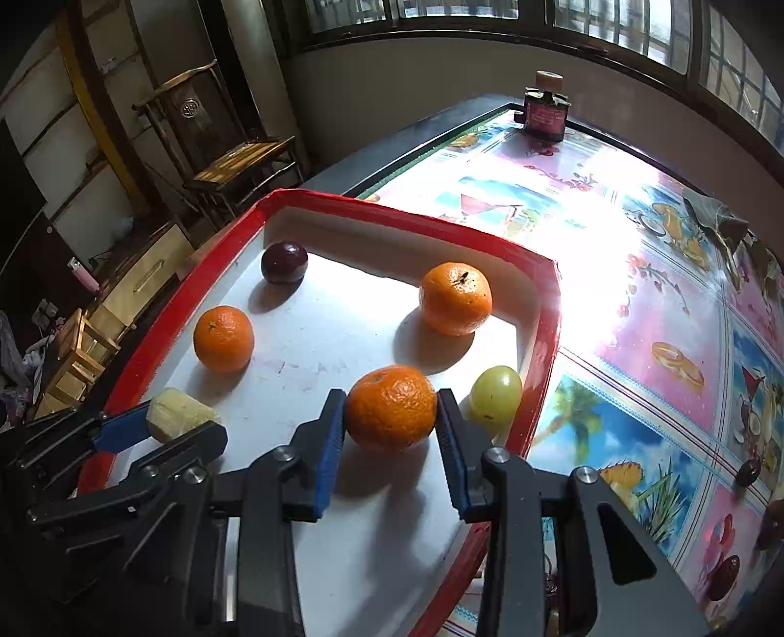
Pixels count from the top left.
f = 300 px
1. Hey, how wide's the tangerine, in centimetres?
3.4 cm
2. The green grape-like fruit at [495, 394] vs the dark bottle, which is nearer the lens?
The green grape-like fruit
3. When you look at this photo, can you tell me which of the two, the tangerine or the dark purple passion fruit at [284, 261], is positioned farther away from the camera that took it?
The dark purple passion fruit
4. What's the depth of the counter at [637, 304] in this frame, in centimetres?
15.4 cm
